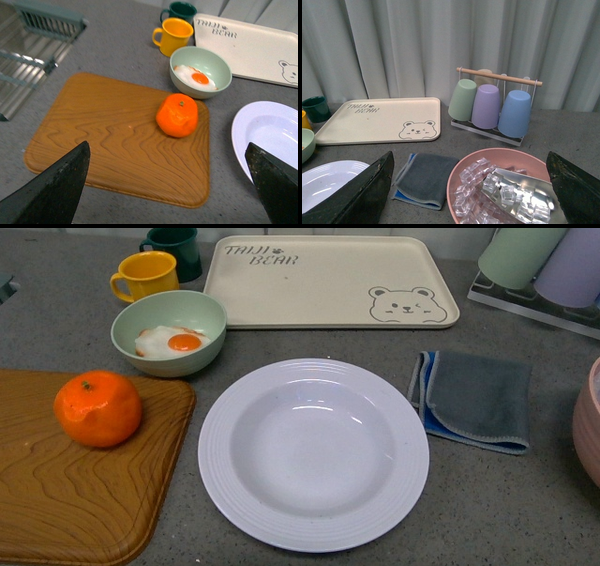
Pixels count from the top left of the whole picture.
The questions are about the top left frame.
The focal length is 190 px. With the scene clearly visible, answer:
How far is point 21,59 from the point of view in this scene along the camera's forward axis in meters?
0.488

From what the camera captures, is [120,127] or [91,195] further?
[120,127]

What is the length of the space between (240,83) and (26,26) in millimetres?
652

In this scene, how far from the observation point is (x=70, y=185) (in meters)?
0.080

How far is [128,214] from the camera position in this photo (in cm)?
26.5

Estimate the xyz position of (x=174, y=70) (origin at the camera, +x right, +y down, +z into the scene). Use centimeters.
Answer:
(5.9, -10.0, 41.8)

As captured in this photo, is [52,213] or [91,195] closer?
[52,213]

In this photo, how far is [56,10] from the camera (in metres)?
0.533

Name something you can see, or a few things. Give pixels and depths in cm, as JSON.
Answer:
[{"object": "wooden board", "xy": [106, 135], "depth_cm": 32.1}]

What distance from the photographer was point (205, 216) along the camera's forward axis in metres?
0.278

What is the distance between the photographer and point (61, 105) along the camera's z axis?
343mm

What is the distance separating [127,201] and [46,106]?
0.760 feet

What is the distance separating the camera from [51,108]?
338 millimetres

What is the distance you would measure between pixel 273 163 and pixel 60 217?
0.092 metres

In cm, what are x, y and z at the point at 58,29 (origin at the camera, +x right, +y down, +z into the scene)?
(-27.9, -26.3, 56.9)

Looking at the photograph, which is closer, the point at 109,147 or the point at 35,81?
the point at 109,147

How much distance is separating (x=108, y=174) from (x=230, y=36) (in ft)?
1.797

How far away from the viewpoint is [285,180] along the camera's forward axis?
74mm
